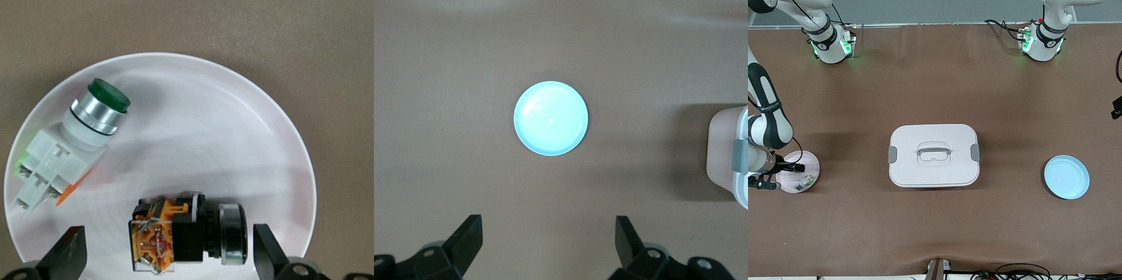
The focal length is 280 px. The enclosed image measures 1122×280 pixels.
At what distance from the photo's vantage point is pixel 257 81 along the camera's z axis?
0.552ft

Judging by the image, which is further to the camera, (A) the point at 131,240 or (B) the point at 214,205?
(B) the point at 214,205

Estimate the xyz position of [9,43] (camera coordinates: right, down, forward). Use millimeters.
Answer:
(-105, -57, 164)

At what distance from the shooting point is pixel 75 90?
154 mm

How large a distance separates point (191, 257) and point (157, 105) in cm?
9.1

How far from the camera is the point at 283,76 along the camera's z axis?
0.548ft

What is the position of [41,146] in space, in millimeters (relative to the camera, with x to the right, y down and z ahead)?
(-73, 3, 142)

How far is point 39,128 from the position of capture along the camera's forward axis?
15.8 cm

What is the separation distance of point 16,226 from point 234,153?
0.140 metres

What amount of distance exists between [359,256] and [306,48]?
14.6 cm

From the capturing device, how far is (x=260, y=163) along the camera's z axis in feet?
0.581

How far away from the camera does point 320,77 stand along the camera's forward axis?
16.7 centimetres

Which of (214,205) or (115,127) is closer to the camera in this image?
(115,127)

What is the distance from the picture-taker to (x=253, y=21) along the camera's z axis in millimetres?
159

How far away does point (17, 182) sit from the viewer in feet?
0.539

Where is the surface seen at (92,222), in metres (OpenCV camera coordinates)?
(-0.063, 0.055, 0.191)

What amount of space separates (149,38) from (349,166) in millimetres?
148

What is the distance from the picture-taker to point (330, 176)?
183mm

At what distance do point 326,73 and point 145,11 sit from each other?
0.112 meters

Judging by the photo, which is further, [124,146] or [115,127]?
[124,146]

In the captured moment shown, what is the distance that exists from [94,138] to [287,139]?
0.109 meters
